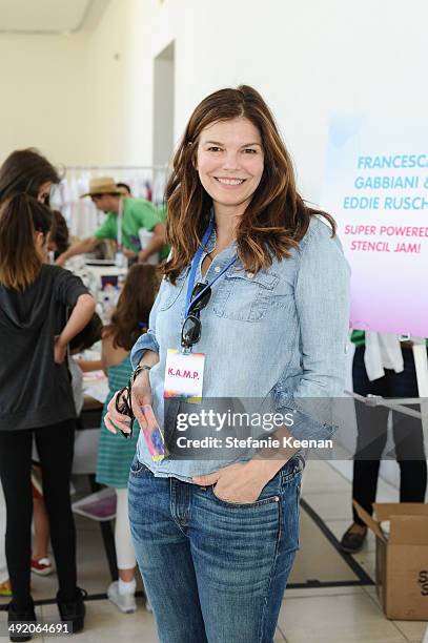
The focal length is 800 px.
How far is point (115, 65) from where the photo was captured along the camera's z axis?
11047 millimetres

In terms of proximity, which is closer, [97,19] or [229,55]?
[229,55]

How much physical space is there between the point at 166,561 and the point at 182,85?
653 cm

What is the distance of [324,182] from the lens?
267 cm

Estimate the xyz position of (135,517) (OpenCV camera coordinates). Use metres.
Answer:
(-0.14, 0.34, 1.40)

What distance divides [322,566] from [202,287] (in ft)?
6.86

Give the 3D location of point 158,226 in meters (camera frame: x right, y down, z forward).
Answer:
(-0.38, -0.64, 5.41)

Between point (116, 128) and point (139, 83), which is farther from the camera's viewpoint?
point (116, 128)

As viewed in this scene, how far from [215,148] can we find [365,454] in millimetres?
1114

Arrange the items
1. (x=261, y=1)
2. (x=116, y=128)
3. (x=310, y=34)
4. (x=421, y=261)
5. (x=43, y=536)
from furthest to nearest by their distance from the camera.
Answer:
1. (x=116, y=128)
2. (x=261, y=1)
3. (x=310, y=34)
4. (x=43, y=536)
5. (x=421, y=261)

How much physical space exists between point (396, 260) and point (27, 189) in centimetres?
159

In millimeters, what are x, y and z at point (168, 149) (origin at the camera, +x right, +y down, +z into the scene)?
(-484, -1840, 8578)

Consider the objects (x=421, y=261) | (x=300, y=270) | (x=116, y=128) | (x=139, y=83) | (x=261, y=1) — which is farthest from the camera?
(x=116, y=128)

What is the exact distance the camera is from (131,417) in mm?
1435

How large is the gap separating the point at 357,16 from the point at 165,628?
3.06 metres

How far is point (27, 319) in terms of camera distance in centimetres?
244

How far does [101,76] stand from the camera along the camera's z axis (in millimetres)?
12195

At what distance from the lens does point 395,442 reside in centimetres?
228

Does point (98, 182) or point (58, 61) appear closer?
point (98, 182)

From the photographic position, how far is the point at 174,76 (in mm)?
8297

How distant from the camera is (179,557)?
4.57 feet

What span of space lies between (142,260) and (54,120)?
9.13 m

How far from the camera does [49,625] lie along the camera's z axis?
8.48 feet
